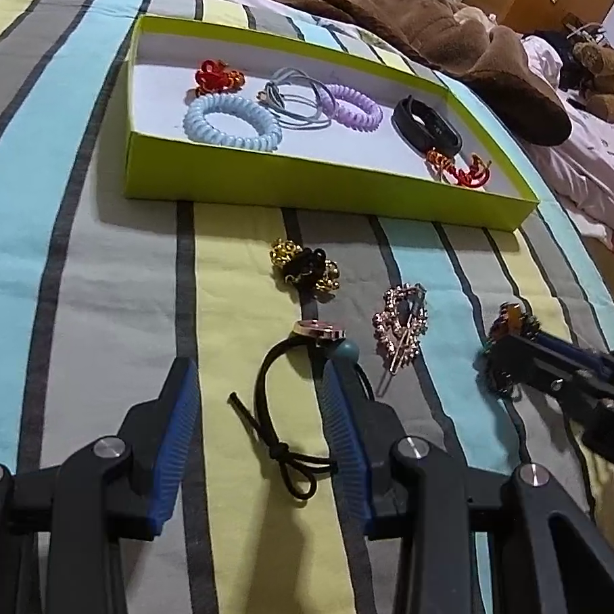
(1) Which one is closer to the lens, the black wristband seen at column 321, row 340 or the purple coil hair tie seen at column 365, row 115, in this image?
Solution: The black wristband.
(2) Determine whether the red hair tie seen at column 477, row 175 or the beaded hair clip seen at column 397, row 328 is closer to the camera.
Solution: The beaded hair clip.
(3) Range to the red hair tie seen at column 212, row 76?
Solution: 23.5 cm.
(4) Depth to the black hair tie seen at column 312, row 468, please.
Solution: 12.8 cm.
